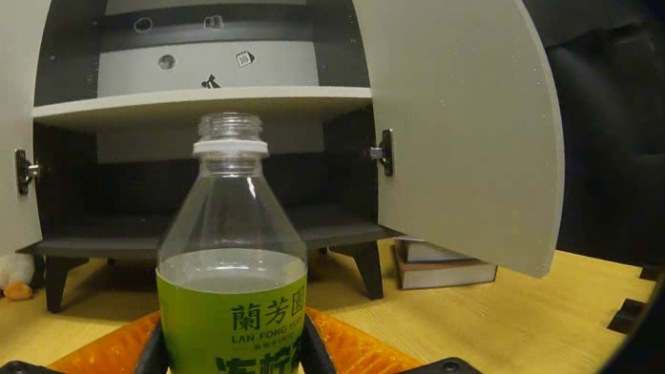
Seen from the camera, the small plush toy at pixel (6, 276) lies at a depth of 25.1 cm.
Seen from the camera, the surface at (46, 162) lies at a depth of 27.1 cm.
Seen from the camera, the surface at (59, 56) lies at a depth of 29.1 cm.
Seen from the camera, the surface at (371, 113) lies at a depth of 40.9 cm.
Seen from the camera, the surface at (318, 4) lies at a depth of 53.8 cm.
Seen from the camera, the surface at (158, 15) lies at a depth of 49.5 cm.
